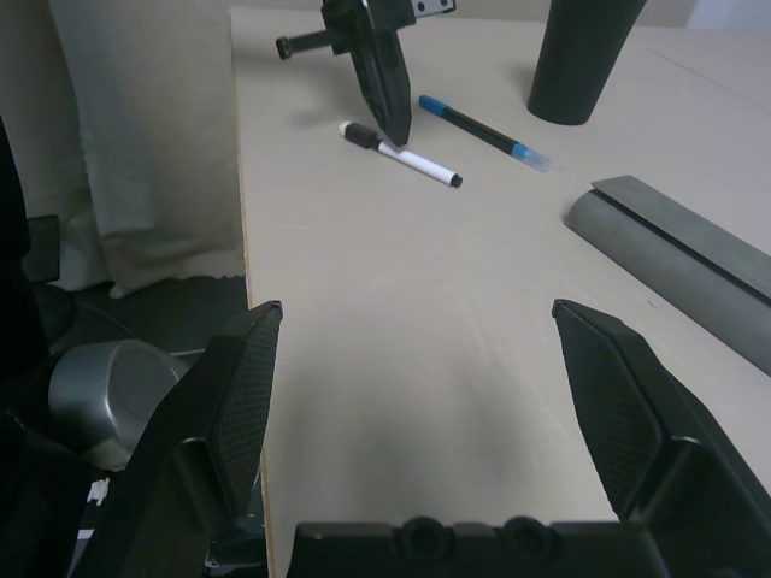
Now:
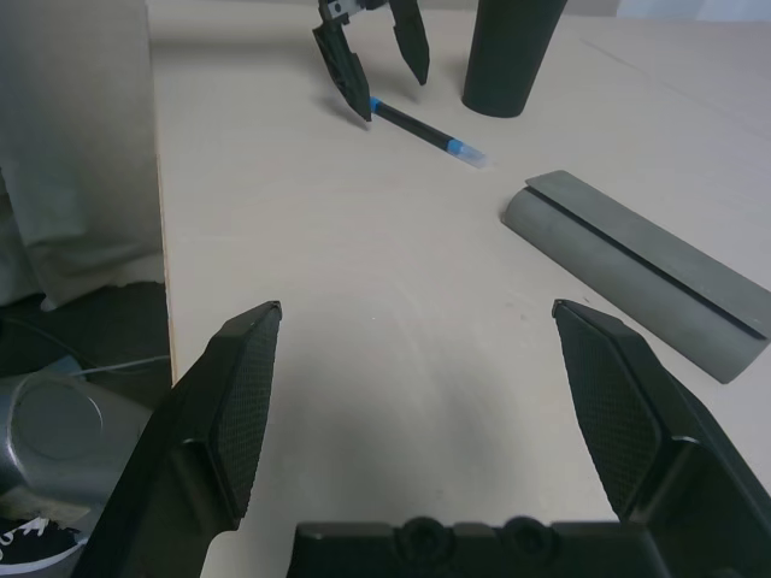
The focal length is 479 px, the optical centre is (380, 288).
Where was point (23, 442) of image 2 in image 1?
[117, 400]
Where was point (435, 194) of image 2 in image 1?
[501, 195]
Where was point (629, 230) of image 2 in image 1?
[698, 235]
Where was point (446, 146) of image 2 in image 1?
[511, 150]
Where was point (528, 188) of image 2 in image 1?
[594, 191]
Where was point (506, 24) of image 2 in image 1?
[577, 34]
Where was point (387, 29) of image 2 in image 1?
[451, 38]
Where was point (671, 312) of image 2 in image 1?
[740, 317]
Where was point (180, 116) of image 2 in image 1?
[262, 115]
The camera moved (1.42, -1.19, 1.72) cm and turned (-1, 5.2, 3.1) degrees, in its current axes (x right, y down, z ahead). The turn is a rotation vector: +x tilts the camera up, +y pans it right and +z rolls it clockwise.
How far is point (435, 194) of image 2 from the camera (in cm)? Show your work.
Match in image 1: (501, 195)
Lens distortion: small
Corrected for the turn = (501, 195) rotated by (1, -5.2, -3.1) degrees = (451, 183)
Parallax in x = 451 − 435 = 16 px
Pixels from centre = 451 − 380 = 71 px
Depth = (focal length × move right − pixels from centre × move ahead) / parallax = (479 × 1.42 − 71 × 1.72) / 16 = (680.18 − 122.12) / 16 = 558.06 / 16 = 34.9 cm
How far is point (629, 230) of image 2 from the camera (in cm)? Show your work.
Match in image 1: (698, 235)
Lens distortion: small
Corrected for the turn = (698, 235) rotated by (1, -5.2, -3.1) degrees = (636, 214)
Parallax in y = 214 − 230 = -16 px
Pixels from centre = 214 − 288 = -74 px
Depth = (focal length × move down − pixels from centre × move ahead) / parallax = (479 × (-1.19) − (-74) × 1.72) / (-16) = (-570.01 − (-127.28)) / (-16) = -442.73 / (-16) = 27.7 cm
